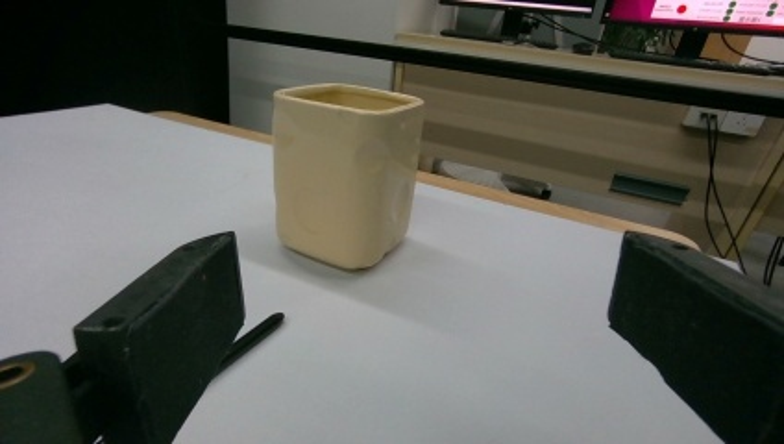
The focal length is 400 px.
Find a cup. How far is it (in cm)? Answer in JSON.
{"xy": [346, 126], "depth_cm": 22.2}
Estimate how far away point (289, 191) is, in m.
0.26
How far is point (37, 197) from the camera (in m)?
0.32
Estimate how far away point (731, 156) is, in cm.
112.0
